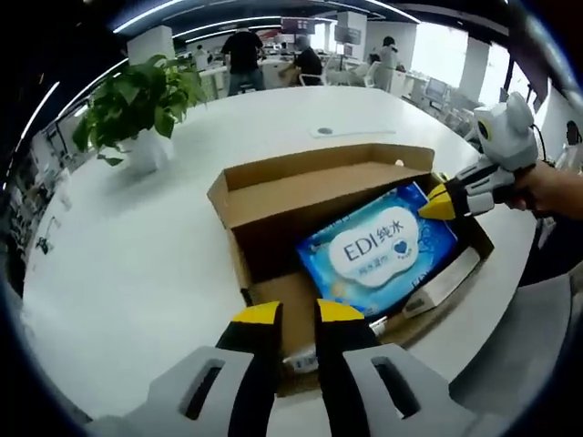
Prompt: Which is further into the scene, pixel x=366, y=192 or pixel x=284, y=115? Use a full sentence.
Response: Of pixel x=366, y=192 and pixel x=284, y=115, the one with the larger depth is pixel x=284, y=115.

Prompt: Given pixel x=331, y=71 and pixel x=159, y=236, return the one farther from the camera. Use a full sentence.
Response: Between pixel x=159, y=236 and pixel x=331, y=71, the one that lies farther from the camera is pixel x=331, y=71.

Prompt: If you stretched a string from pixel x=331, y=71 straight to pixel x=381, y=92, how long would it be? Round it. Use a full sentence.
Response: The distance from pixel x=331, y=71 to pixel x=381, y=92 is 207 centimetres.

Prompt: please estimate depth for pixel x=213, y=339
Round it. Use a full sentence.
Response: From the lens, pixel x=213, y=339 is about 18 centimetres away.

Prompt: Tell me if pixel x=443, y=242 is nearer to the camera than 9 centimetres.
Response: No

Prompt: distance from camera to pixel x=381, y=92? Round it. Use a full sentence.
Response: The distance from the camera to pixel x=381, y=92 is 91 centimetres.

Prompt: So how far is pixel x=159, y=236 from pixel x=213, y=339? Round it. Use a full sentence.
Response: The 3D distance between pixel x=159, y=236 and pixel x=213, y=339 comes to 20 centimetres.

